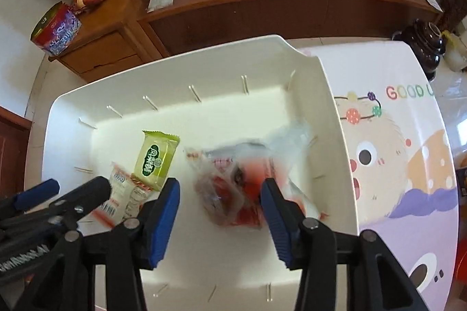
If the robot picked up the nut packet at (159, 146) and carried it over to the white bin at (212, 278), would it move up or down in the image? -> down
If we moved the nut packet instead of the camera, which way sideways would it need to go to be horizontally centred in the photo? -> right
